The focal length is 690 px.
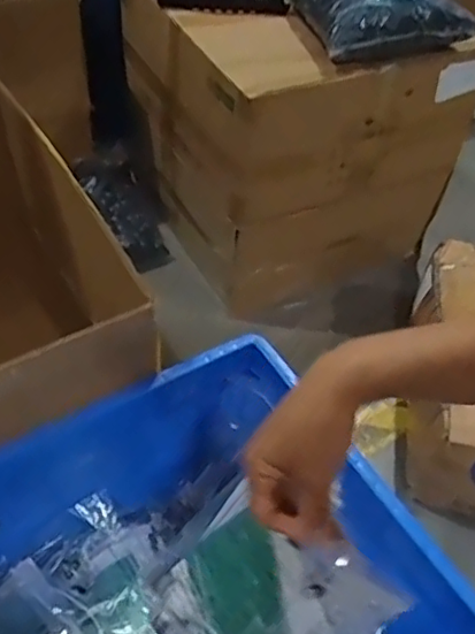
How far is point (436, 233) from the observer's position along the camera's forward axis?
5.461 ft

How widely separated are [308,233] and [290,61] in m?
0.370

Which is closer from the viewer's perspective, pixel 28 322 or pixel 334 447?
pixel 334 447

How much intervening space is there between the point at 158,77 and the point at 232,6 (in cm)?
19.7

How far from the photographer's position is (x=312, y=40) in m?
1.186

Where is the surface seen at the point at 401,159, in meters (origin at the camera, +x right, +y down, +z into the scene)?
(0.319, -0.305, 1.333)

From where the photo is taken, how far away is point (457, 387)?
0.434m

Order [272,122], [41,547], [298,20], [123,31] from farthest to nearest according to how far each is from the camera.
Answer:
1. [123,31]
2. [298,20]
3. [272,122]
4. [41,547]

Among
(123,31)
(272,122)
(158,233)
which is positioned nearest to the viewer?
(272,122)

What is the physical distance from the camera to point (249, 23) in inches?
48.41

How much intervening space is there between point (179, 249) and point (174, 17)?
20.57 inches

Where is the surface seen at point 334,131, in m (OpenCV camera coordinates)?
(0.168, -0.322, 1.194)

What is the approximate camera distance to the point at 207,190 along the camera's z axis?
1344 mm

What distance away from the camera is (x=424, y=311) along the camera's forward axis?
1392mm

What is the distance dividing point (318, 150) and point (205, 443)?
0.548 metres

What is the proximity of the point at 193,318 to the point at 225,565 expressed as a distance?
2.809 feet

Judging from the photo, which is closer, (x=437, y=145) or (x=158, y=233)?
(x=437, y=145)

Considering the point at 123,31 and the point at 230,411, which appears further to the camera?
the point at 123,31

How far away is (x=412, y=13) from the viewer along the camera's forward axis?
107.8 cm

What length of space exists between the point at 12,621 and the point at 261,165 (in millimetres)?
777

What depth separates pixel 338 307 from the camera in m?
1.484

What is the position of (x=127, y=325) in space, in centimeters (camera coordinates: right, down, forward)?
(-12.8, 0.9, 80.4)

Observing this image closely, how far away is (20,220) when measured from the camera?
1.186 meters
